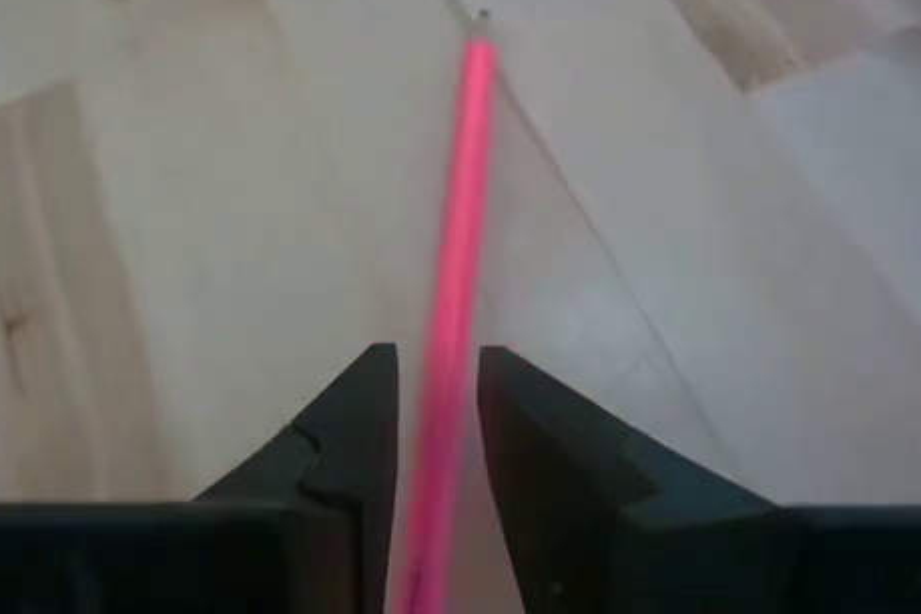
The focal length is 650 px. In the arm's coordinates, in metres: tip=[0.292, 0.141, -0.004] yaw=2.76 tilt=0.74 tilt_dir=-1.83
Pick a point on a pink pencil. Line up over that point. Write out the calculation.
Pink pencil: pixel (454, 253)
Spot straight below the gripper: (442, 384)
Offset right in the image: about 0.003 m
Offset up in the image: about 0.026 m
Image right, in the arm's axes = (cos(yaw), sin(yaw)) = (cos(2.76), sin(2.76)) = (-0.928, 0.372)
Image up, in the arm's axes = (-sin(yaw), cos(yaw)) = (-0.372, -0.928)
Move = offset right * image right + offset up * image up = 0.003 * (-0.928, 0.372) + 0.026 * (-0.372, -0.928) = (-0.012, -0.023) m
Target = tip + move = (0.292, 0.141) + (-0.012, -0.023) = (0.280, 0.118) m
Distance to move = sqrt((-0.012)^2 + (-0.023)^2) = 0.026 m
Lined up to begin with (within 0.02 m)? 0.026 >= 0.02, so no
